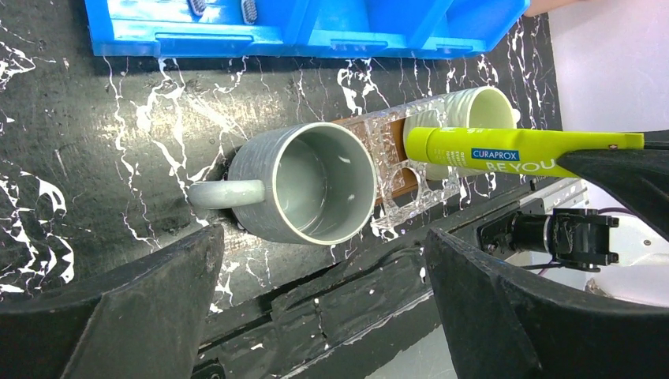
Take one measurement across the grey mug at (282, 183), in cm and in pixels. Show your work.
Real size ≈ 13.5 cm
Edge pixels: (194, 183), (375, 183)
Size in the image = 375 - 194 = 181 px
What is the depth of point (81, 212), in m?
0.261
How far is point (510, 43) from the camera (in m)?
0.589
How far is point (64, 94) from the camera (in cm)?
25.6
